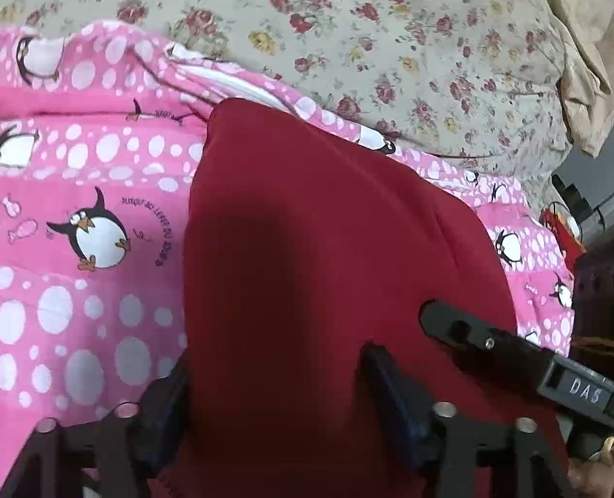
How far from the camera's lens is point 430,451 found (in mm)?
61

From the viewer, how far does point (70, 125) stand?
0.16 meters

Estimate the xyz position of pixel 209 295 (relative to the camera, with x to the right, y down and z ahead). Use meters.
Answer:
(-0.034, 0.016, 0.100)

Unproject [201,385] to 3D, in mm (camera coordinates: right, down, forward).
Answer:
(-34, 44, 85)

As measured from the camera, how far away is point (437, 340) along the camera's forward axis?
0.13 metres

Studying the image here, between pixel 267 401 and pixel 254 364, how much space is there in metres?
0.01

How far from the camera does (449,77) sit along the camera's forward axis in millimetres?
323

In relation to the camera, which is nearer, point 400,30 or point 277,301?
point 277,301

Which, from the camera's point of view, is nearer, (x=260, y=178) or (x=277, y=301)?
(x=277, y=301)

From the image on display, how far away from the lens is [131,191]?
16.4 cm

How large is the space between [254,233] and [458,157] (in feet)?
1.14

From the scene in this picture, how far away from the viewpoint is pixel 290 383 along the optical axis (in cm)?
9.3

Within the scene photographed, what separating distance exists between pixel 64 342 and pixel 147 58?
0.20 metres

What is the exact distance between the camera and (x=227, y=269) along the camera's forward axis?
0.11m

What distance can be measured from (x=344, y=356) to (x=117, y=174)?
180mm

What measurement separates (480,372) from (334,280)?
0.291 feet

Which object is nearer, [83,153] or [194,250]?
[194,250]

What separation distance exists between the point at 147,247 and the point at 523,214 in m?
0.51

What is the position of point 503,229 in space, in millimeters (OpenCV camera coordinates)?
(280, -33, 358)

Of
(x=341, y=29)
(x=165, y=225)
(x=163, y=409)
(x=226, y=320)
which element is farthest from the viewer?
(x=341, y=29)

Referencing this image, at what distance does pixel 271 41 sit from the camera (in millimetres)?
216

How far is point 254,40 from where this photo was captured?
208mm

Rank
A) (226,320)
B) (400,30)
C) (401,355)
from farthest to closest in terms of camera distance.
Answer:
1. (400,30)
2. (401,355)
3. (226,320)
